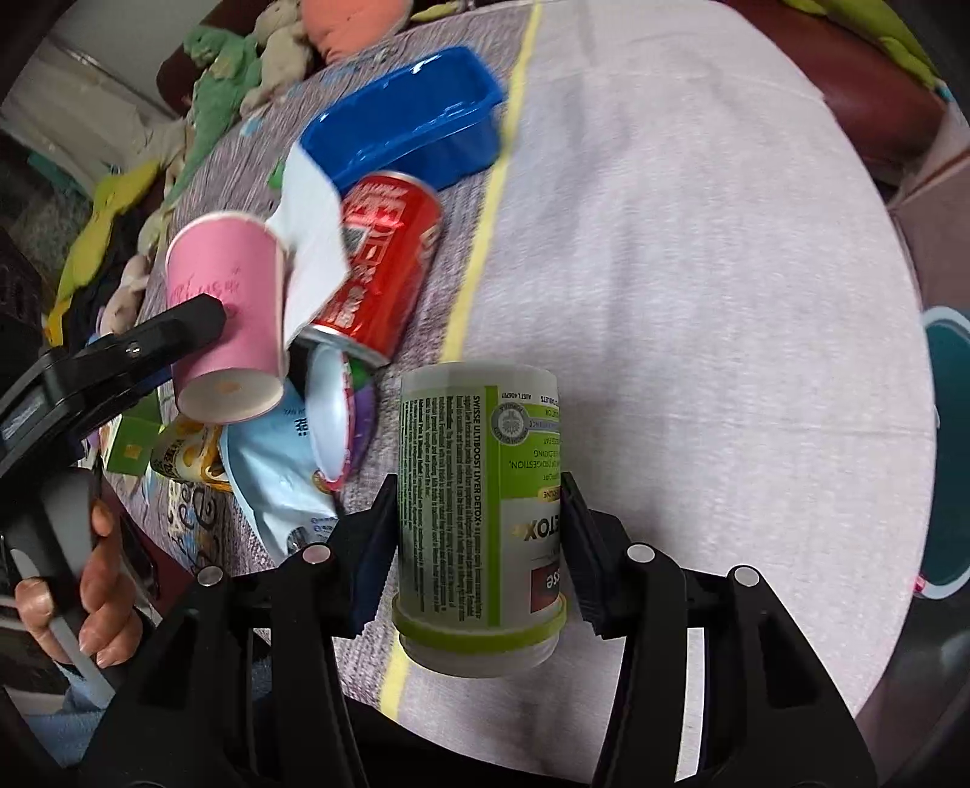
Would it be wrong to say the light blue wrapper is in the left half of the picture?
No
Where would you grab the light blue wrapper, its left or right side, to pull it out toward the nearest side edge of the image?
Left
